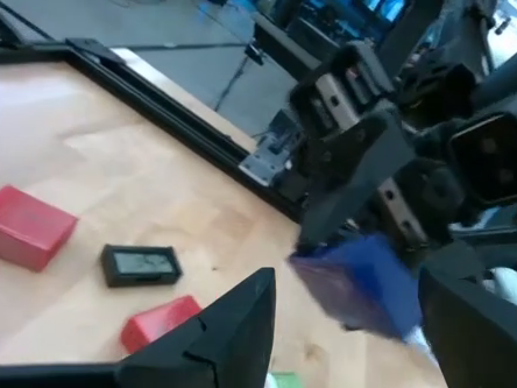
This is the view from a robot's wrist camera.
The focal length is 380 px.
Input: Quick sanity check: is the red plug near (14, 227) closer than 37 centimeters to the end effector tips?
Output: Yes.
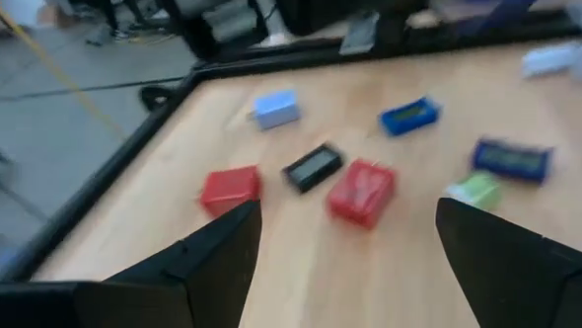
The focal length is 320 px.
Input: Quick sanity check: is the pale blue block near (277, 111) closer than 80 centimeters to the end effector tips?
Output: Yes.
